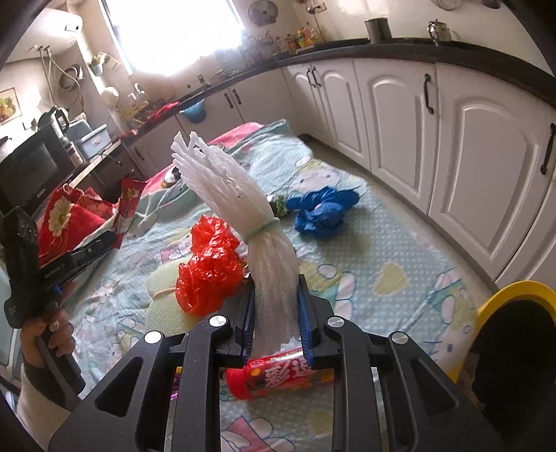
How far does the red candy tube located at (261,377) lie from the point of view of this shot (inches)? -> 5.1 inches
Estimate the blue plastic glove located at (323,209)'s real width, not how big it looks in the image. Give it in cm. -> 7.8 centimetres
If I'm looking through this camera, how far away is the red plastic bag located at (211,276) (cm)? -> 18.0 centimetres
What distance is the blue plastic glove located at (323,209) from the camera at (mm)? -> 226 millimetres
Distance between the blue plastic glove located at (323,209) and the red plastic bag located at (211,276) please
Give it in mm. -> 134 millimetres
